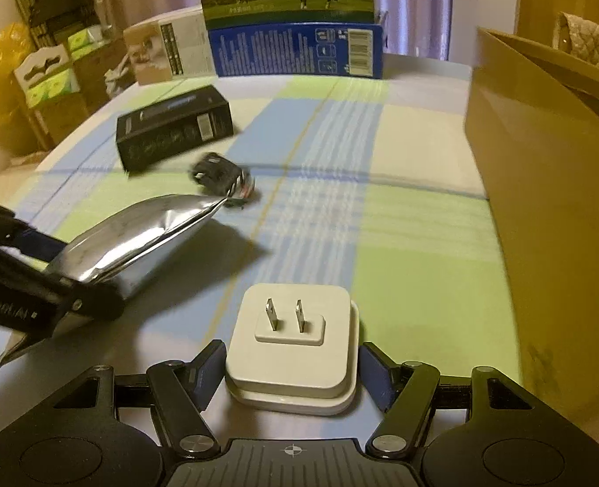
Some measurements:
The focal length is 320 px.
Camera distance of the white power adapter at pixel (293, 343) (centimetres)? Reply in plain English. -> From the lens, the white power adapter at pixel (293, 343) is about 12.5 centimeters away.
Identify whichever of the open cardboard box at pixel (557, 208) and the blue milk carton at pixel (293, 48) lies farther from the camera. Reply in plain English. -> Of the open cardboard box at pixel (557, 208) and the blue milk carton at pixel (293, 48), the more distant from the viewpoint is the blue milk carton.
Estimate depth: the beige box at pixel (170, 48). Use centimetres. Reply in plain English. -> The estimated depth of the beige box at pixel (170, 48) from the camera is 49.5 centimeters.
